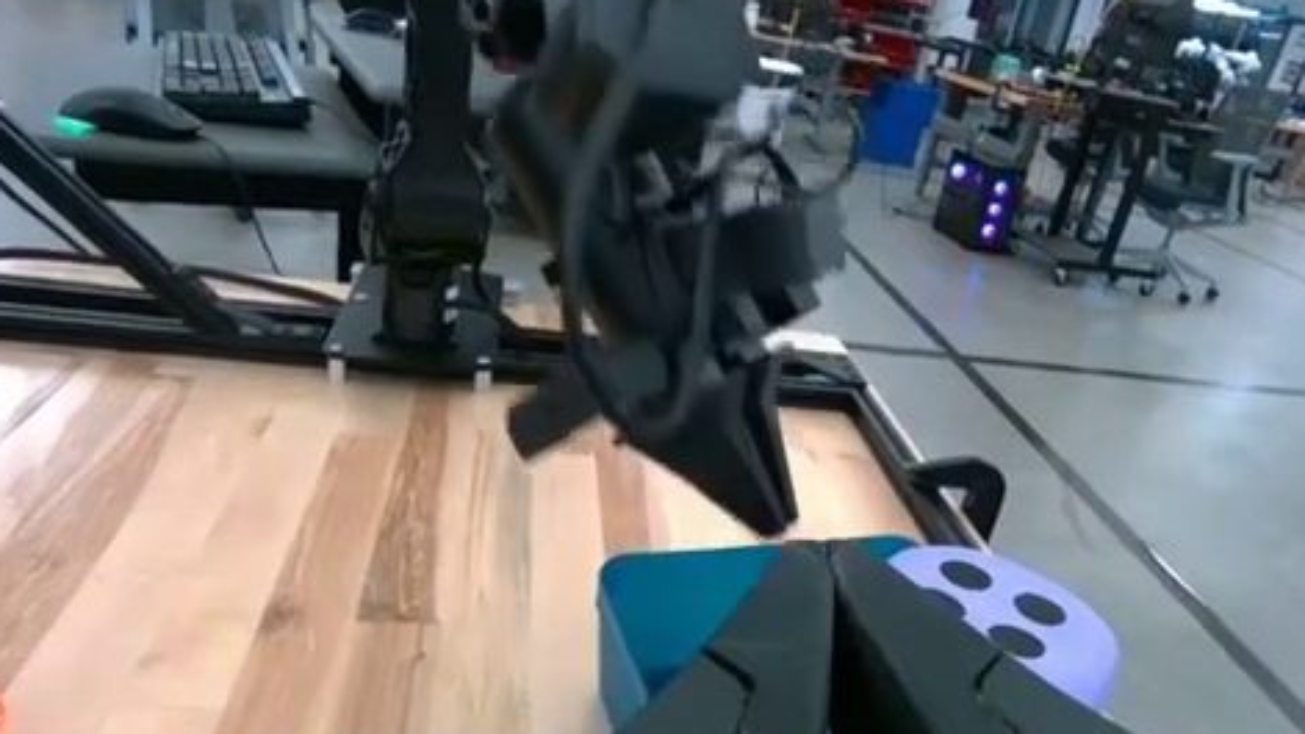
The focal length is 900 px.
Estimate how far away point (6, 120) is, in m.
0.576
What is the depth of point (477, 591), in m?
0.493
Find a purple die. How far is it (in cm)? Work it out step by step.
Location: (1018, 607)
Edges: (932, 545), (1111, 676)
Apparent size = √((1111 − 932)² + (676 − 545)²) = 222 px
Real size ≈ 7.2 cm
Depth = focal length × real size ÷ apparent size = 900 × 7.2 ÷ 222 = 29.2 cm
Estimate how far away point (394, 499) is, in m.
0.554
